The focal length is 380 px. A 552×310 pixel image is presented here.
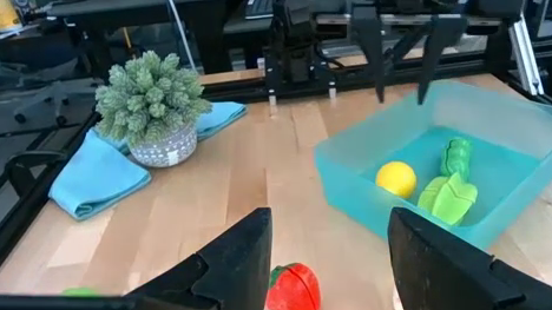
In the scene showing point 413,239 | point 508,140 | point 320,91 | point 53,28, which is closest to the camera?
point 413,239

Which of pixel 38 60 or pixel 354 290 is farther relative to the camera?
pixel 38 60

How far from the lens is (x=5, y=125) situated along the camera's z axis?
282.2 cm

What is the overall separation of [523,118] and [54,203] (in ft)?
1.969

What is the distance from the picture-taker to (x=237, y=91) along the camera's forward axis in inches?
27.98

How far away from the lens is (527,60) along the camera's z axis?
1.983ft

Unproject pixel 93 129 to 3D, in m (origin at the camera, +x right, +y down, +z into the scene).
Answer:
(-0.296, -0.042, 0.635)

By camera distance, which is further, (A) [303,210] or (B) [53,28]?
(B) [53,28]

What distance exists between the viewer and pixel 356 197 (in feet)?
1.254

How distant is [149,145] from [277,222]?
0.203 meters

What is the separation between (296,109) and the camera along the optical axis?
654 mm

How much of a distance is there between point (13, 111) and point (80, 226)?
10.381 ft

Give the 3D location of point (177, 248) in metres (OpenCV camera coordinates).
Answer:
(-0.103, 0.098, 0.406)

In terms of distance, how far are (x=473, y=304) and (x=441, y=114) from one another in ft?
1.724

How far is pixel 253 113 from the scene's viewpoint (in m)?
0.655

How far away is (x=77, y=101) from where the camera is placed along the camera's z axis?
301.0 cm

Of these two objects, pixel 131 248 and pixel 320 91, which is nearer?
pixel 131 248

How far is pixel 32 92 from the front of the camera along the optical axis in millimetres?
3160

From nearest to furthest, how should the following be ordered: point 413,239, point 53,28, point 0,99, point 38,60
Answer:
point 413,239 < point 53,28 < point 38,60 < point 0,99

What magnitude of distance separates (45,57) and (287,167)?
2772 millimetres

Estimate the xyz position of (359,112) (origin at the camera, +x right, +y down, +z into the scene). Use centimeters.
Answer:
(13.6, -6.9, 61.6)

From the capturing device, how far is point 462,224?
1.254ft

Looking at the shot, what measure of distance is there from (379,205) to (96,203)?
34.0 cm
